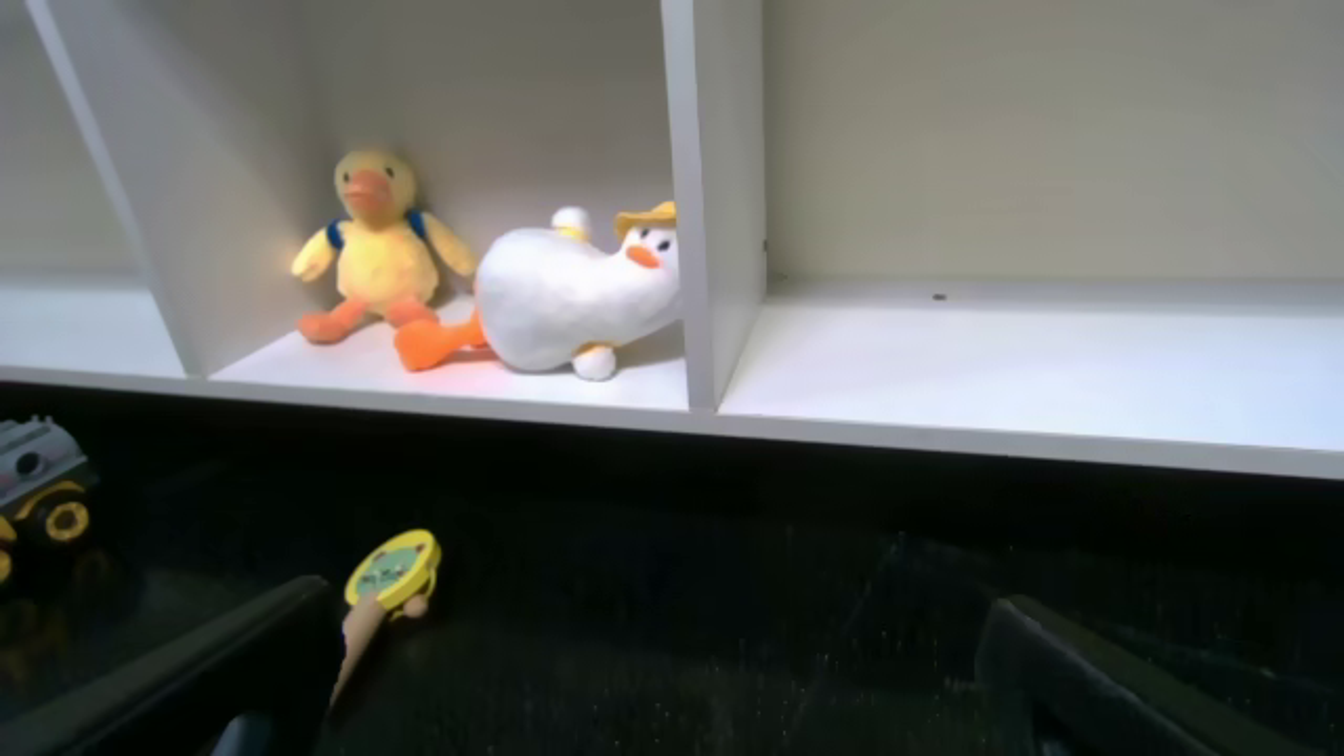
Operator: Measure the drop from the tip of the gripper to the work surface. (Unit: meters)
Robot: around 0.177 m
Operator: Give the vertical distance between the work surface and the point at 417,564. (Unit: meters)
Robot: around 0.025 m
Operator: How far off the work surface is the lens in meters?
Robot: around 0.250 m
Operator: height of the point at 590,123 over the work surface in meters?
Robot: around 0.195 m
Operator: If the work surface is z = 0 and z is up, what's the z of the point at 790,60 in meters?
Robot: around 0.222 m
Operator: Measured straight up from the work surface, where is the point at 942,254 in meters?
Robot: around 0.098 m
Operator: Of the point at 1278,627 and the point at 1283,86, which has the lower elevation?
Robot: the point at 1278,627
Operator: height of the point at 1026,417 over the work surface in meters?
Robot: around 0.084 m
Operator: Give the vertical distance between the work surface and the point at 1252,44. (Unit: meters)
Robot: around 0.211 m
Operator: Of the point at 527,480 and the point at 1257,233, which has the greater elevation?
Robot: the point at 1257,233
